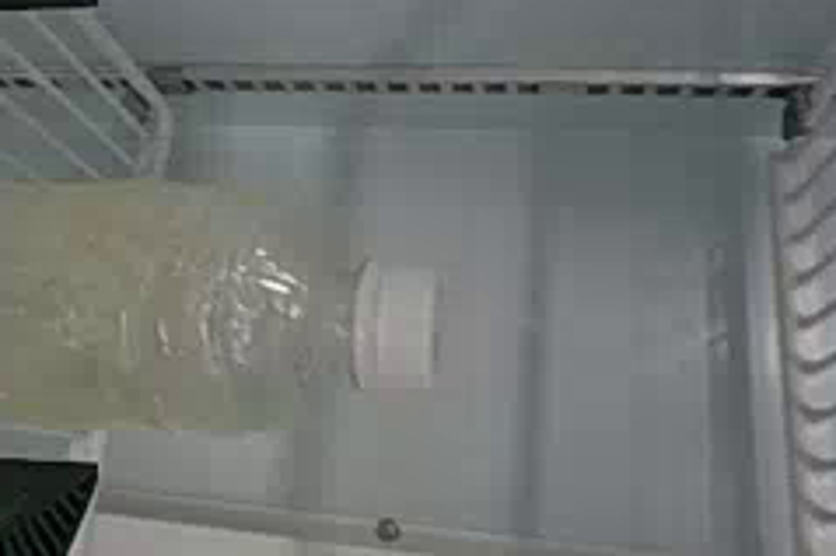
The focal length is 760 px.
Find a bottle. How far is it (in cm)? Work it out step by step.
Location: (68, 305)
Opposite edges: (111, 426), (116, 184)
Size in the image = sqrt((116 - 111)^2 + (426 - 184)^2) = 242 px
True size ≈ 5.6 cm
Depth = focal length * true size / size in the image = 760 * 5.6 / 242 = 17.6 cm
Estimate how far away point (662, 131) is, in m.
0.336
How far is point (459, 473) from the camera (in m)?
0.316
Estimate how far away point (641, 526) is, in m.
0.299
